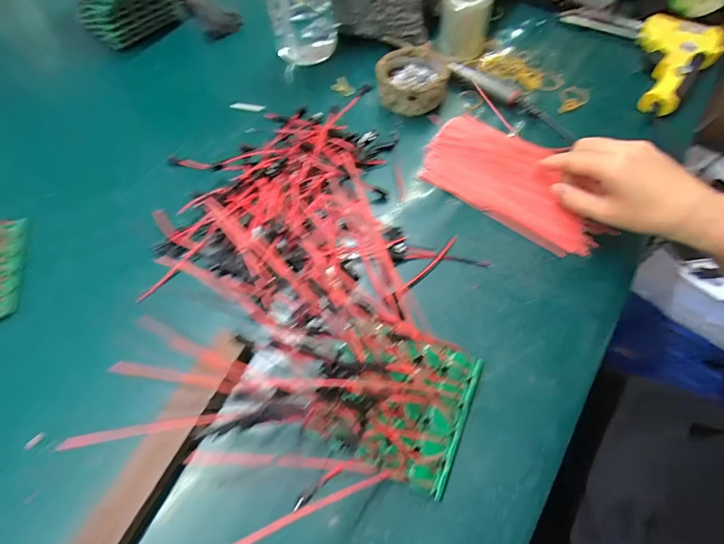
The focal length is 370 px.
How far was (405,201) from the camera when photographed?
39.7 centimetres

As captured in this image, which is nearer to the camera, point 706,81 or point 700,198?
point 700,198

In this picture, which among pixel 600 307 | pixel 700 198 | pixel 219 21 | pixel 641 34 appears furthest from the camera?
pixel 219 21

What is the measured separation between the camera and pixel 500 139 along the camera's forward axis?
0.412 metres

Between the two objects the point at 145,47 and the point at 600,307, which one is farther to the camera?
the point at 145,47

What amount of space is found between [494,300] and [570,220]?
0.386 feet

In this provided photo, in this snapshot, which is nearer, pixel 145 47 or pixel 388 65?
pixel 388 65

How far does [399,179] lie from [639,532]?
40.8 cm

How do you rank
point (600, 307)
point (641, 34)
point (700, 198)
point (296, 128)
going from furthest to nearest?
1. point (641, 34)
2. point (296, 128)
3. point (600, 307)
4. point (700, 198)

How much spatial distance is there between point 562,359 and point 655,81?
40.0cm

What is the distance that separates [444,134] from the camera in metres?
0.412

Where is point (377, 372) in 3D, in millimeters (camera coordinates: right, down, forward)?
(11, 69, 255)

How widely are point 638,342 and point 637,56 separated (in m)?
0.673

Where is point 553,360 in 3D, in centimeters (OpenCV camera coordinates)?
(16.5, 7.5, 31.3)

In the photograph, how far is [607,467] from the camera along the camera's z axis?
14.88 inches

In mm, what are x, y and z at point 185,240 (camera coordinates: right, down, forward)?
(-175, -32, 374)

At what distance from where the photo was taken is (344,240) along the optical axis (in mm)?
363

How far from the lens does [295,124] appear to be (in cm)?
43.2

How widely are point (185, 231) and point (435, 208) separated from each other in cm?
25.9

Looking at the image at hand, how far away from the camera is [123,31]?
1.728ft

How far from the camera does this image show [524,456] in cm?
28.3

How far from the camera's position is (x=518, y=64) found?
0.485 m

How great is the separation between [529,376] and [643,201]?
0.554 ft
